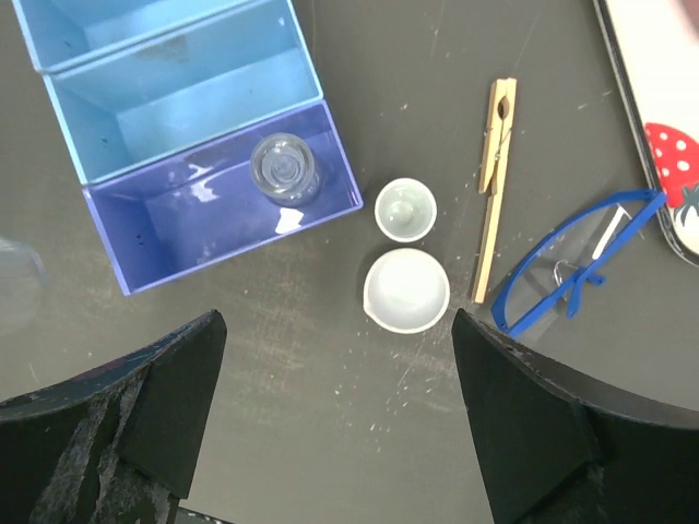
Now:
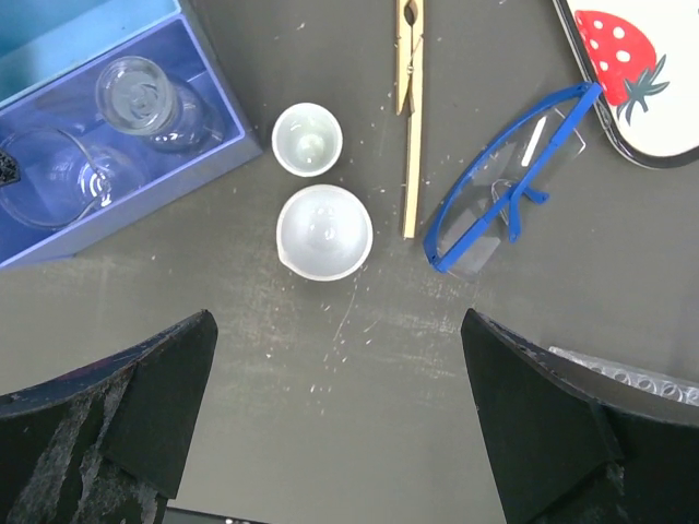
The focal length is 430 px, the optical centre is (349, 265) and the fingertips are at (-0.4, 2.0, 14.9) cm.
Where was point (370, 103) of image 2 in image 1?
[457, 180]
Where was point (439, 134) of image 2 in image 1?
[514, 214]
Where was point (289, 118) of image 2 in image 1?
[393, 190]
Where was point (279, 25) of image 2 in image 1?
[383, 104]
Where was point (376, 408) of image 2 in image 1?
[427, 452]
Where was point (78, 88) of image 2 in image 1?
[222, 147]
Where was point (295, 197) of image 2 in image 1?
[385, 256]
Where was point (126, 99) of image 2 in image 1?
[272, 167]
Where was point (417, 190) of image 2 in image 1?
[491, 261]
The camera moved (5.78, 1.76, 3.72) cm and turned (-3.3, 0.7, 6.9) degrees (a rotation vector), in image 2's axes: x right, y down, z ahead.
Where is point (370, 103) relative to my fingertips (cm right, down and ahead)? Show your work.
Same point in image 1: (457, 180)
Lens distortion: small
With the camera's turn undone = (457, 180) rotated by (3.3, -0.7, -6.9) degrees = (440, 142)
Parallax in x = 440 - 370 = 70 px
Pixels from centre = 440 - 349 = 91 px
Depth = (focal length * move right - pixels from centre * move ahead) / parallax = (430 * 5.78 - 91 * 3.72) / 70 = (2485.4 - 338.52) / 70 = 2146.88 / 70 = 30.7 cm
Right of the camera = (x - centre x) * depth / focal length = (370 - 349) * 30.7 / 430 = 1.5 cm
Down from the camera = (y - centre y) * depth / focal length = (103 - 265) * 30.7 / 430 = -11.6 cm
Offset = (right, down, depth) - fingertips = (1.5, -11.6, 30.7) - (-0.4, 2.0, 14.9) = (1.9, -13.6, 15.8) cm
Between the fingers? no
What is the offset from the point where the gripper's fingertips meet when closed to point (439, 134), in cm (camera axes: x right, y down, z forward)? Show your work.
Same point in image 1: (514, 214)
Lens distortion: small
With the camera's turn undone = (514, 214) rotated by (3.3, -0.7, -6.9) degrees = (501, 170)
Parallax in x = 501 - 439 = 62 px
Pixels from centre = 501 - 349 = 152 px
Depth = (focal length * move right - pixels from centre * move ahead) / parallax = (430 * 5.78 - 152 * 3.72) / 62 = (2485.4 - 565.44) / 62 = 1919.96 / 62 = 31.0 cm
Right of the camera = (x - centre x) * depth / focal length = (439 - 349) * 31.0 / 430 = 6.5 cm
Down from the camera = (y - centre y) * depth / focal length = (134 - 265) * 31.0 / 430 = -9.4 cm
Offset = (right, down, depth) - fingertips = (6.5, -9.4, 31.0) - (-0.4, 2.0, 14.9) = (6.9, -11.4, 16.1) cm
Between the fingers? no
